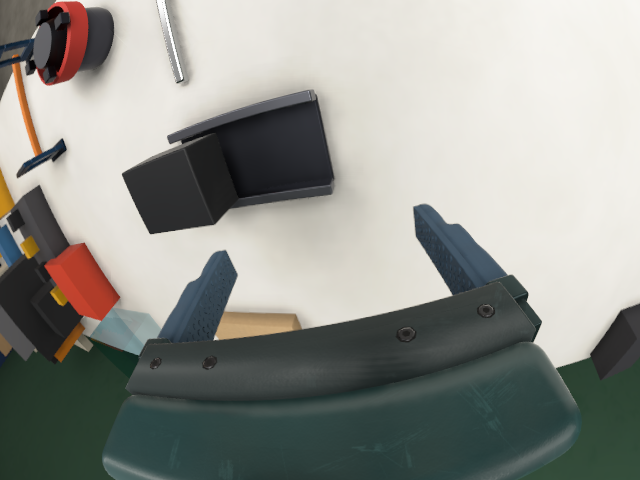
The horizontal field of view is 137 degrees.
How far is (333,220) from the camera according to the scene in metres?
0.330

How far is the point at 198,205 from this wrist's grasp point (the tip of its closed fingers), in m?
0.138

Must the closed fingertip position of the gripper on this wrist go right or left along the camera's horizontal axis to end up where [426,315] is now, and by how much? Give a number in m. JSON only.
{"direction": "right", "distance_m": 0.026}

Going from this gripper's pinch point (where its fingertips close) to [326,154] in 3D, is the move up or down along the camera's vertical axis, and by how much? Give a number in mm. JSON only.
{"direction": "up", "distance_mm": 92}

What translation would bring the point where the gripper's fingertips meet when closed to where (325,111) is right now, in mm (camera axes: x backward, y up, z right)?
(-104, 135, 6)

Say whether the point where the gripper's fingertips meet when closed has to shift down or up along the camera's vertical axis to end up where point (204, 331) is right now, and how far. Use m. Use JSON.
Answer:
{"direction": "down", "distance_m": 0.040}

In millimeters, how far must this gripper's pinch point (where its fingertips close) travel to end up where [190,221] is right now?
154

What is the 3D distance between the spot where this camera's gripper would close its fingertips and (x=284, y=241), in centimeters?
21.4

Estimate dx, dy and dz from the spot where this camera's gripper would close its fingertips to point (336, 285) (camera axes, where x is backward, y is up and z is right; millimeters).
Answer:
(-238, -66, 24)

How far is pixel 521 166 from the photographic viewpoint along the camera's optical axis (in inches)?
9.51

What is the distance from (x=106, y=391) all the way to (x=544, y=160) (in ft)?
6.554

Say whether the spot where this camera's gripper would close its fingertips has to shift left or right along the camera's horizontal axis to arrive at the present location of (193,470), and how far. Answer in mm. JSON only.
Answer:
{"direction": "left", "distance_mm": 25}

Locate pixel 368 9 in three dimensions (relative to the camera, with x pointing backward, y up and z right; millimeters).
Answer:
(-187, 222, 47)

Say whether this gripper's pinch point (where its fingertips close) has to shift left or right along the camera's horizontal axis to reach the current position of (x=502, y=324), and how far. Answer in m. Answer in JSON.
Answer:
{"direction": "right", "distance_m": 0.042}

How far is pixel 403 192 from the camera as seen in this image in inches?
11.51

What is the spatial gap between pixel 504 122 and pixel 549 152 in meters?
0.076

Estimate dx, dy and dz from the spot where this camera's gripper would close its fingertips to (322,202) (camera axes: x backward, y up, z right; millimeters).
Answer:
(-165, 47, 3)

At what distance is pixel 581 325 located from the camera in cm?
35.9

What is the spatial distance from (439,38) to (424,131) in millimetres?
102

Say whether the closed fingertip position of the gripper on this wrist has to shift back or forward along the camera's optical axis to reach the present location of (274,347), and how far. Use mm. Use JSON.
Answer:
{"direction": "back", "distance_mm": 90}
